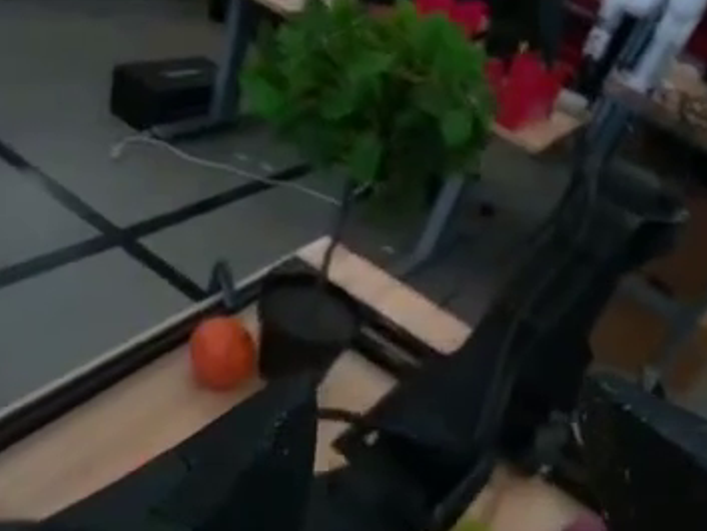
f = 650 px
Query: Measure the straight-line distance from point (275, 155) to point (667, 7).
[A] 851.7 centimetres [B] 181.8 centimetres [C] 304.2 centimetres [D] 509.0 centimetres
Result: B
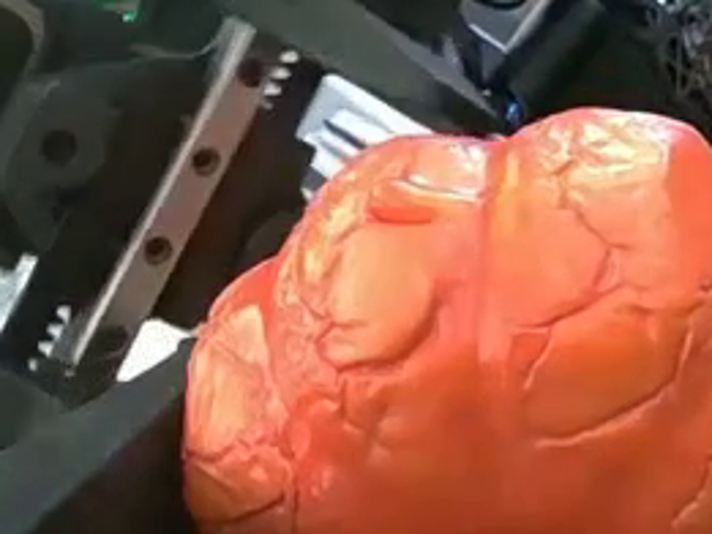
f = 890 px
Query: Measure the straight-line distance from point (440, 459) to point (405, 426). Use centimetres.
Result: 0.4 centimetres
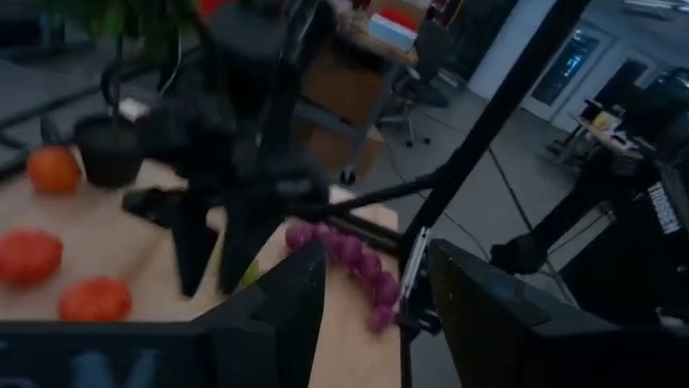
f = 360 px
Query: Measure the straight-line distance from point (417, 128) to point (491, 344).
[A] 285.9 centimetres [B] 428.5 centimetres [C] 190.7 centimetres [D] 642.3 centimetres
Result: B
